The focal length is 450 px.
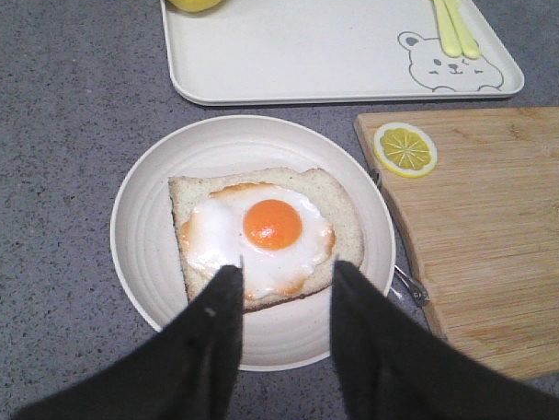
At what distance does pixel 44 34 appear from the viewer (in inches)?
16.03

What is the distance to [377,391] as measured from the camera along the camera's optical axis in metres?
0.080

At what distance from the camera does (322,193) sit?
1.138ft

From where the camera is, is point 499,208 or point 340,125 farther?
point 340,125

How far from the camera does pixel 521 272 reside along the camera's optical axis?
1.146ft

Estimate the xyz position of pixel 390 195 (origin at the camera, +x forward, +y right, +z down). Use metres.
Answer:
(0.365, 0.090, -0.012)

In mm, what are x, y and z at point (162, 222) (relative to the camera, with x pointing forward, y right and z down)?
(329, -85, 9)

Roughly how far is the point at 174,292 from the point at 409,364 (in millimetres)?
250

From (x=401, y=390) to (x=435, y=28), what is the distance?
0.535 meters

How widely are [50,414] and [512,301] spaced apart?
342 millimetres

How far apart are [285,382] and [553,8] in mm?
613

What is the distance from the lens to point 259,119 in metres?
0.365

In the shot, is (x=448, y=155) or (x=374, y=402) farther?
(x=448, y=155)

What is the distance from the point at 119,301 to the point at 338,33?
0.356 metres

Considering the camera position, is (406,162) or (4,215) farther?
(406,162)

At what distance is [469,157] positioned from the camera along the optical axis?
40.3cm

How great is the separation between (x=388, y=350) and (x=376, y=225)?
0.891ft

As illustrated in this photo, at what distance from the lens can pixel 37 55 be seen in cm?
39.3

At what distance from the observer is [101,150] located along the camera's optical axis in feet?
1.164

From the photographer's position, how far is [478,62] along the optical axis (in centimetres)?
50.0

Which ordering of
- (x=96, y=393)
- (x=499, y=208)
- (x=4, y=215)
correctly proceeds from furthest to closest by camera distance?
(x=499, y=208) > (x=4, y=215) > (x=96, y=393)

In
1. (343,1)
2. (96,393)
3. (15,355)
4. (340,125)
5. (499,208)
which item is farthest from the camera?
(343,1)

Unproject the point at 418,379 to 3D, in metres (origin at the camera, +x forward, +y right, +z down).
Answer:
(0.068, 0.021, 0.025)
